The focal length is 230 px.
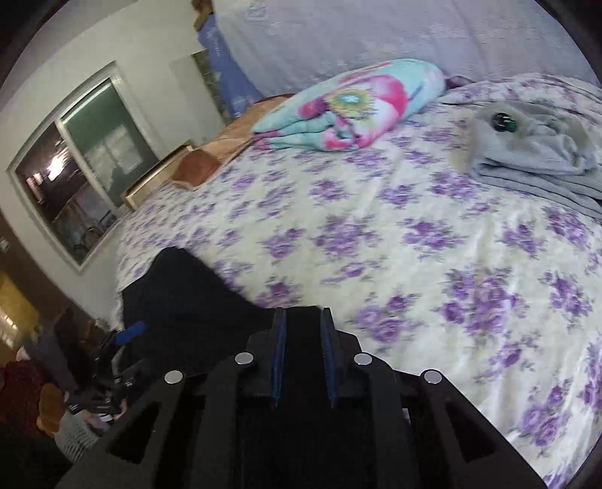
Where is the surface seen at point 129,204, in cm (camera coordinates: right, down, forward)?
(-121.3, -36.2, 125.8)

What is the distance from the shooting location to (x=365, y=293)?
0.194 meters

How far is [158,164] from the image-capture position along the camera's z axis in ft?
4.342

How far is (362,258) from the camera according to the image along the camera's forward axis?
220mm

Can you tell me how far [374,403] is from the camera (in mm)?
54

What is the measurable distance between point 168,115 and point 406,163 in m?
1.714

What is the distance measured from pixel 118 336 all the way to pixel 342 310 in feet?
1.013

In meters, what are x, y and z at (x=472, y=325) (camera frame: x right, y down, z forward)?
(0.125, 0.051, 0.131)

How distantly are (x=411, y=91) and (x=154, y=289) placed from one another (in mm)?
594

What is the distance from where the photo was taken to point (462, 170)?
0.243 m

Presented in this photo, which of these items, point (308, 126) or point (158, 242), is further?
point (158, 242)

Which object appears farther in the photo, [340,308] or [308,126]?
[308,126]

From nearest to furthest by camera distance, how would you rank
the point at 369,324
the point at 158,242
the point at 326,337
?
the point at 326,337, the point at 369,324, the point at 158,242

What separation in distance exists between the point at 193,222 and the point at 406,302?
0.419 meters

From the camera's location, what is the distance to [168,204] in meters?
0.679

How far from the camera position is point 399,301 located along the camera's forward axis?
0.576 feet

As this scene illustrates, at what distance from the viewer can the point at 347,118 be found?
0.329 metres

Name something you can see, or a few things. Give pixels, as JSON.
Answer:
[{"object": "grey knitted sleeve cuff", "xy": [75, 438]}]
